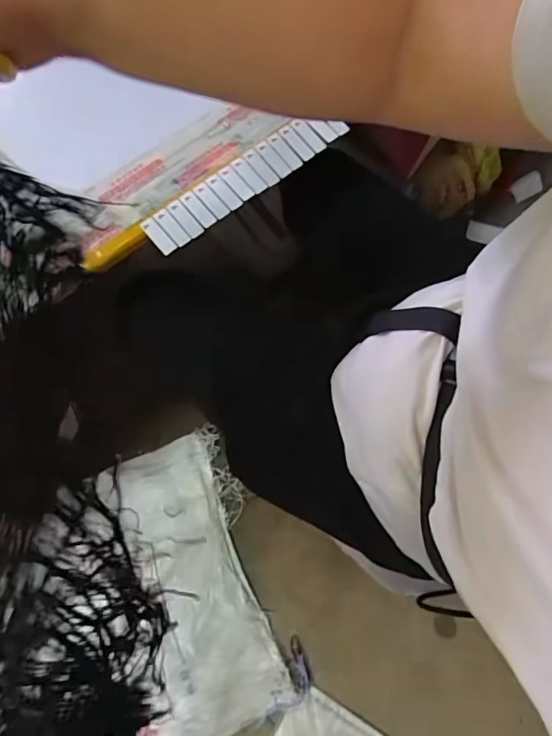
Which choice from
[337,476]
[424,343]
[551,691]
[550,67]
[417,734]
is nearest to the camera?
[551,691]

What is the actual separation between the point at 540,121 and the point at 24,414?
919 millimetres

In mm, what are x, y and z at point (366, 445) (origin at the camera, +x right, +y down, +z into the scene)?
(83, 67, 449)

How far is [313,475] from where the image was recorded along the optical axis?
21.67 inches

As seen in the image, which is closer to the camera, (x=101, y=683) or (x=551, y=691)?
(x=551, y=691)

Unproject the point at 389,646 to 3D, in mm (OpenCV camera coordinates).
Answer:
(206, 494, 928)

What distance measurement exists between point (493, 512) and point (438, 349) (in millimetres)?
174

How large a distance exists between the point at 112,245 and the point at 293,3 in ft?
0.983

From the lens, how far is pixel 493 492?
9.89 inches

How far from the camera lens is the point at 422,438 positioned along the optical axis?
40.0cm

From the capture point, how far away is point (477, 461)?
10.83 inches

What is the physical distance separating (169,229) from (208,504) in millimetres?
658

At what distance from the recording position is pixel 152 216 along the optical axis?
491 mm

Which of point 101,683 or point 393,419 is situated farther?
point 101,683

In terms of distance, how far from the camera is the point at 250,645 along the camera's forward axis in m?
0.940

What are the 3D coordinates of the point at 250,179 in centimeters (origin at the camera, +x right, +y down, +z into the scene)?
(-2.7, -20.5, 50.1)

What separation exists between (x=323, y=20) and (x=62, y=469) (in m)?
0.915

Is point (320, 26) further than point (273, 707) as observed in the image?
No

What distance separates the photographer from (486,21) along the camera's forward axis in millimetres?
273

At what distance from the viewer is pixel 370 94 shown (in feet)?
0.997

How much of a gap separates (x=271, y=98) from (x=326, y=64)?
42 millimetres

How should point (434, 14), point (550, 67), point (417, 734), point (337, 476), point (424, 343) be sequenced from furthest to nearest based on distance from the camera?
point (417, 734) > point (337, 476) > point (424, 343) > point (434, 14) > point (550, 67)

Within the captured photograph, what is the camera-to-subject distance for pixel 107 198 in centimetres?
50.4
